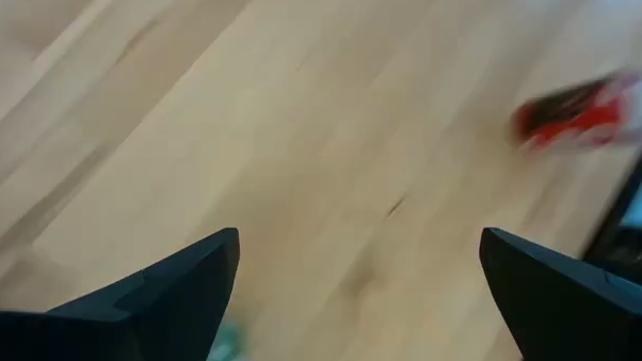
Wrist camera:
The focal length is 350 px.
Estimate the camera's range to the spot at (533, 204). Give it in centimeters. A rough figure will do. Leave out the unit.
40
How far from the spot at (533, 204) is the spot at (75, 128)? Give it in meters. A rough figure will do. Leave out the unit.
0.48
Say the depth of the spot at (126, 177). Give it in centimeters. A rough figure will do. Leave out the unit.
30
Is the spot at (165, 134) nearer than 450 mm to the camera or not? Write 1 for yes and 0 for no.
1
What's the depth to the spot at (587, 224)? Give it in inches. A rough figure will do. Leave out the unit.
17
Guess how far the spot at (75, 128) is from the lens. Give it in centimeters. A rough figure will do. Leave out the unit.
29
